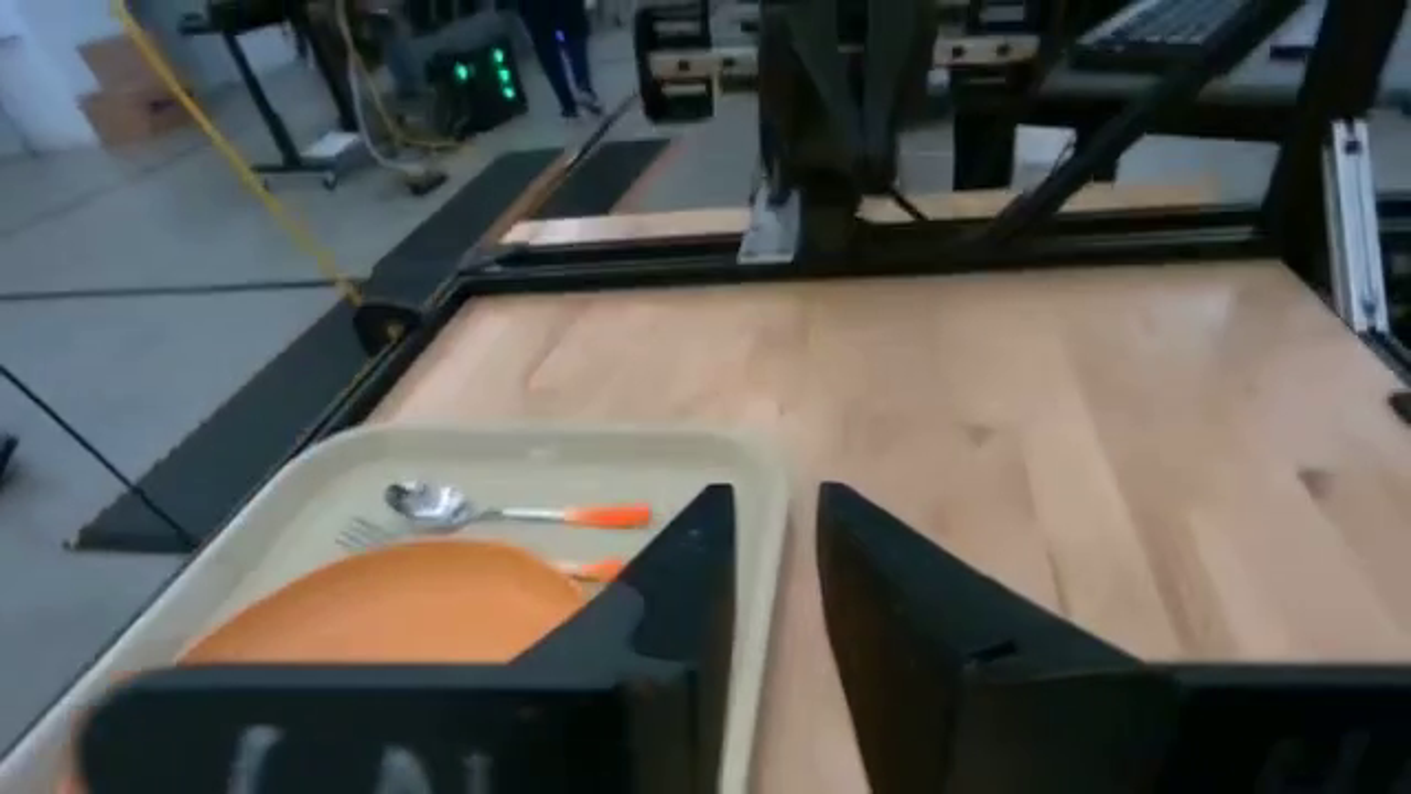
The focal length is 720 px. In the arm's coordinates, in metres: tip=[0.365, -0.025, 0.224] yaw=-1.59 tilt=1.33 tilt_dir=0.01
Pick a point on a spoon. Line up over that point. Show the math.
Spoon: pixel (428, 503)
Spot straight below the gripper: below the picture
Gap right in the picture ~ -0.226 m
Gap up in the picture ~ 0.269 m
Picture right, in the arm's axes = (cos(yaw), sin(yaw)) = (cos(-1.59), sin(-1.59)) = (-0.019, -1.000)
Picture up, in the arm's axes = (-sin(yaw), cos(yaw)) = (1.000, -0.019)
Move = gap right * picture right + gap up * picture up = -0.226 * (-0.019, -1.000) + 0.269 * (1.000, -0.019) = (0.273, 0.221) m
Goal = tip + move = (0.365, -0.025) + (0.273, 0.221) = (0.638, 0.196) m
Distance to move = sqrt(0.273**2 + 0.221**2) = 0.351 m
Lined up before moving (within 0.02 m)? 0.351 >= 0.02, so no
